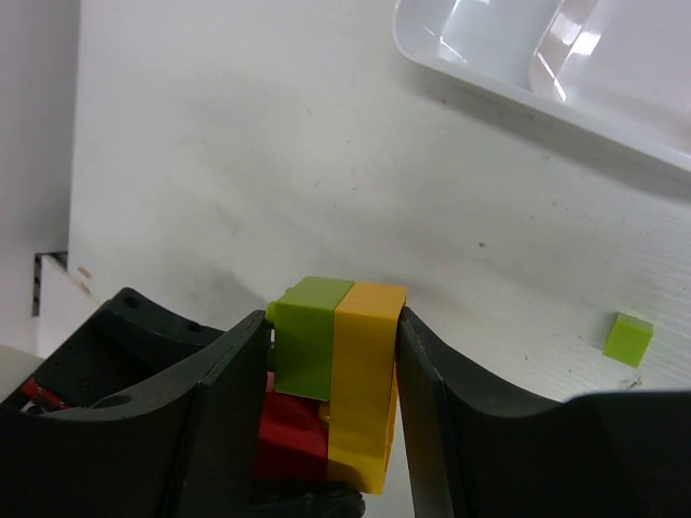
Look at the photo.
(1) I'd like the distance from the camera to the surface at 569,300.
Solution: The camera is 189 mm from the surface at 569,300.
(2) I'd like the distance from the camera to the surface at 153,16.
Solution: The camera is 348 mm from the surface at 153,16.
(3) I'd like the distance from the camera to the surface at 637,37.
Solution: The camera is 161 mm from the surface at 637,37.
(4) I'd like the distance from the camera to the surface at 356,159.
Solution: The camera is 247 mm from the surface at 356,159.
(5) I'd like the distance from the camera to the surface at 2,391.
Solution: The camera is 159 mm from the surface at 2,391.
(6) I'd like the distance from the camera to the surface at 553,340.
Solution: The camera is 195 mm from the surface at 553,340.
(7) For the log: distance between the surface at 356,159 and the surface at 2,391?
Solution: Roughly 194 mm.
